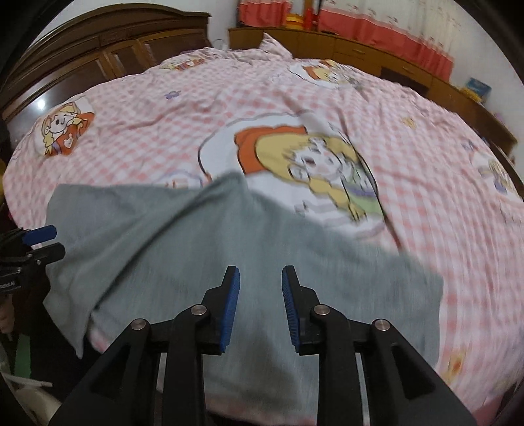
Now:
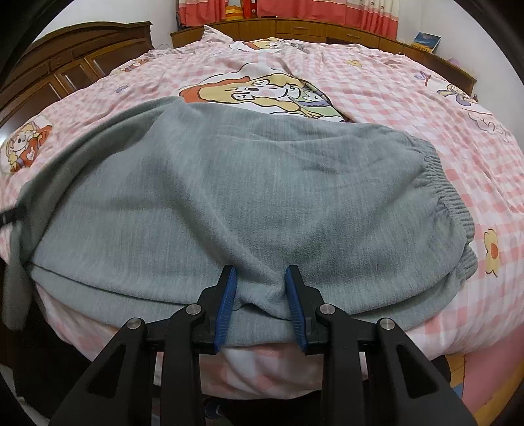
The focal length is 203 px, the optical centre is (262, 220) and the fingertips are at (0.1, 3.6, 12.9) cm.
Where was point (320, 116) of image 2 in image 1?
[364, 215]
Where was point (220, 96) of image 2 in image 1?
[277, 166]
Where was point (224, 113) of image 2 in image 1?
[283, 217]
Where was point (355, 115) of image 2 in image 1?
[395, 219]
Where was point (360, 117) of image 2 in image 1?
[399, 222]
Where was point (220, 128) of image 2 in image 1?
[277, 234]
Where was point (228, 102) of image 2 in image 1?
[284, 179]
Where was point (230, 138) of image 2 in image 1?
[284, 247]
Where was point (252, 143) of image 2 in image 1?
[302, 258]
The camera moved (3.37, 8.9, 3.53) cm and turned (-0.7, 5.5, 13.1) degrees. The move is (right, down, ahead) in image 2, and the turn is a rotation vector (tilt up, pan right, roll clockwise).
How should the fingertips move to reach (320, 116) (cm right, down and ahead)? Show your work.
In image 1: (364, 215)
Lens distortion: too large to triangulate
Depth by eye: about 21.2 cm
Right of the camera: about 6.9 cm
Down from the camera: about -12.4 cm
From the fingertips = (right, down, depth) - fingertips = (6.9, -12.4, 21.2) - (0.1, 3.6, 12.9) = (6.8, -16.0, 8.3) cm
Between the fingers? no
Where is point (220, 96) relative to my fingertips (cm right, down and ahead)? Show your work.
In image 1: (277, 166)
Lens distortion: too large to triangulate
Depth by eye: about 23.2 cm
Right of the camera: about -5.6 cm
Down from the camera: about -16.7 cm
From the fingertips = (right, down, depth) - fingertips = (-5.6, -16.7, 23.2) - (0.1, 3.6, 12.9) = (-5.7, -20.3, 10.3) cm
Between the fingers? no
